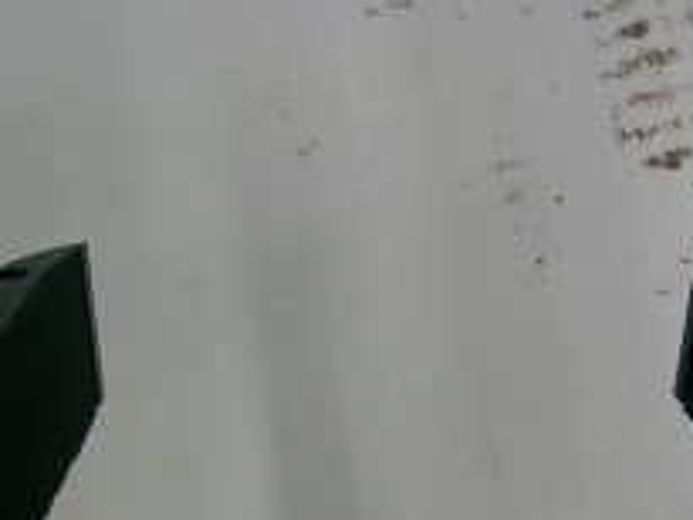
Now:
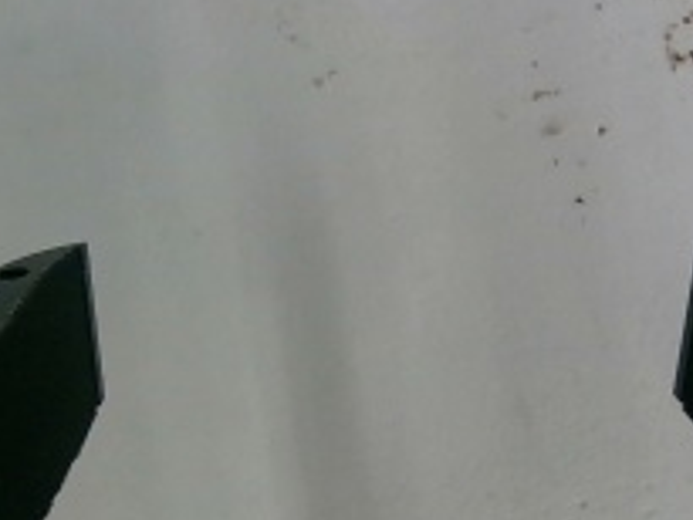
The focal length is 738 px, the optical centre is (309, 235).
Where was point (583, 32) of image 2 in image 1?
[540, 111]
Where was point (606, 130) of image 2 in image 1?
[563, 198]
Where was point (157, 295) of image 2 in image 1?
[150, 347]
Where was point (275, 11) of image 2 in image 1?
[264, 89]
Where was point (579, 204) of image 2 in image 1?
[540, 265]
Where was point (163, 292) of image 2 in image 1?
[157, 344]
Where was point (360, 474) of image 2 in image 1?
[339, 519]
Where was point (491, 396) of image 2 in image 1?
[463, 444]
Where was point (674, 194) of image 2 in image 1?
[625, 256]
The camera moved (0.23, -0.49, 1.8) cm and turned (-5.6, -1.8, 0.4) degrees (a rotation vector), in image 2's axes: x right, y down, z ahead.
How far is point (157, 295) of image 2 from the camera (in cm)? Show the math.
In image 1: (150, 347)
Lens distortion: small
Corrected for the turn = (150, 347) rotated by (5.6, 1.8, -0.4) degrees = (176, 275)
Shift in y = 275 − 295 = -20 px
Pixels from centre = 275 − 235 = 40 px
Depth = (focal length × move down − pixels from centre × move ahead) ÷ shift = (738 × (-0.49) − 40 × 1.8) ÷ (-20) = (-361.62 − 72) ÷ (-20) = -433.62 ÷ (-20) = 21.7 cm
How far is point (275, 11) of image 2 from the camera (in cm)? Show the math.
In image 1: (264, 89)
Lens distortion: small
Corrected for the turn = (264, 89) rotated by (5.6, 1.8, -0.4) degrees = (285, 13)
Shift in x = 285 − 275 = 10 px
Pixels from centre = 285 − 309 = -24 px
Depth = (focal length × move right − pixels from centre × move ahead) ÷ shift = (738 × 0.23 − (-24) × 1.8) ÷ 10 = (169.74 − (-43.2)) ÷ 10 = 212.94 ÷ 10 = 21.3 cm
